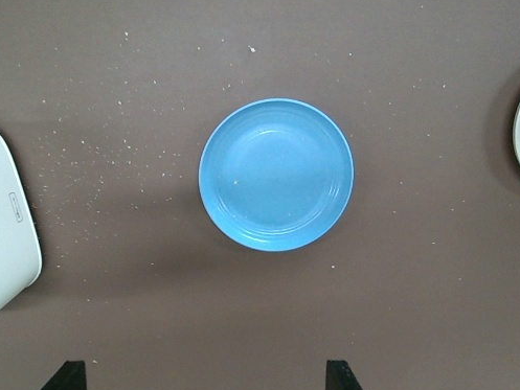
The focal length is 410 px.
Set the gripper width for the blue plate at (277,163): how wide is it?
19.7 centimeters

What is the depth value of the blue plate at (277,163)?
53.1 centimeters

